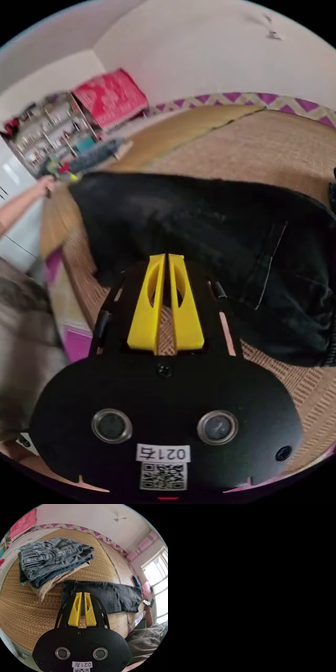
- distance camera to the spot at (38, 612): 22.2 centimeters
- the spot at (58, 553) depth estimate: 22.2 centimeters
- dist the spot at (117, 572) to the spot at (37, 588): 94.8 centimeters
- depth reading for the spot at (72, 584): 35.5 centimeters
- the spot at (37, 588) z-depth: 22.6 centimeters
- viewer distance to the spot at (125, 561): 162.3 centimeters
